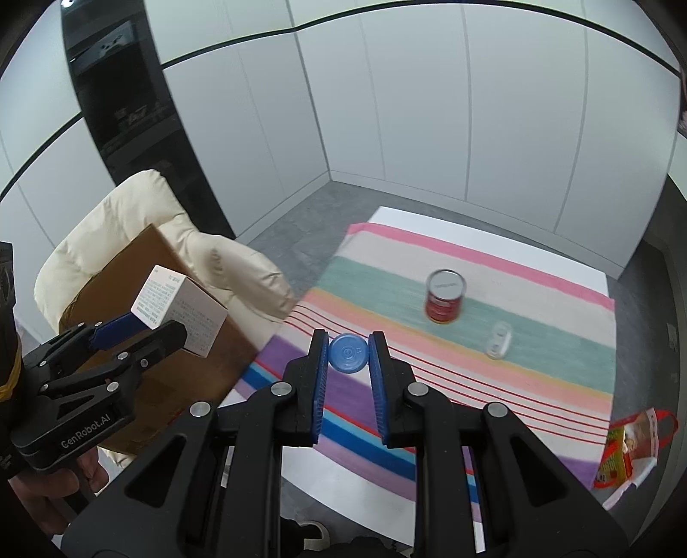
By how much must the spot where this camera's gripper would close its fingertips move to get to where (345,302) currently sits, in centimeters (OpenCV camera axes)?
(0.0, 1.5, 30.3)

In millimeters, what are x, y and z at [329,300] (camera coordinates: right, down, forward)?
(-27, 49, 440)

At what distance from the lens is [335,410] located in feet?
1.031

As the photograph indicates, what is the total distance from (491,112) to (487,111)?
0.020 m

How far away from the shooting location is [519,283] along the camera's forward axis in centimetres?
38.8

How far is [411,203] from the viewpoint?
4.483 ft

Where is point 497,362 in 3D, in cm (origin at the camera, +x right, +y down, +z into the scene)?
(21.4, 12.8, 31.2)

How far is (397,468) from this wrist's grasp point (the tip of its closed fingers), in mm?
240

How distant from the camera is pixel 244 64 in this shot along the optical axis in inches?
35.38

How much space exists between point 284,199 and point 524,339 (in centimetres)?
140.5

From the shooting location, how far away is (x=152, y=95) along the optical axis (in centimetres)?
66.3

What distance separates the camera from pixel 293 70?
111.4 centimetres

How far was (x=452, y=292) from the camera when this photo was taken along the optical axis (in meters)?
0.339

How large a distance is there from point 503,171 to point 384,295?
920 mm

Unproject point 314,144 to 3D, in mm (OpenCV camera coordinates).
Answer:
(-185, -764, 1472)

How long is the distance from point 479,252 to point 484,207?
829mm

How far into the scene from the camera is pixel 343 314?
16.41 inches

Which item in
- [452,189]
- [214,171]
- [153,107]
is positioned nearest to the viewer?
[153,107]

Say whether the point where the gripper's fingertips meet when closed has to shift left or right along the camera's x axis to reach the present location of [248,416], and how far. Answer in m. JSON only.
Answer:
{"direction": "left", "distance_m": 0.028}

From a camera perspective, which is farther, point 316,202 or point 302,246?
point 316,202

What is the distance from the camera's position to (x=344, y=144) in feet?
4.644

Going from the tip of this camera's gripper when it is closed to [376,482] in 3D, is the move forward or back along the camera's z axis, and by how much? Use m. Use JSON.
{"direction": "forward", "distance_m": 0.110}

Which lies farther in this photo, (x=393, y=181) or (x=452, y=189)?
(x=393, y=181)

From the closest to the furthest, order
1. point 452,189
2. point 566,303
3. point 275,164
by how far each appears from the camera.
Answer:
point 566,303 → point 452,189 → point 275,164

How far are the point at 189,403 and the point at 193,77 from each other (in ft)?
3.895

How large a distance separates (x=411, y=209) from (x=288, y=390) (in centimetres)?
135.5

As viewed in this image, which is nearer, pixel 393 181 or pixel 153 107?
pixel 153 107
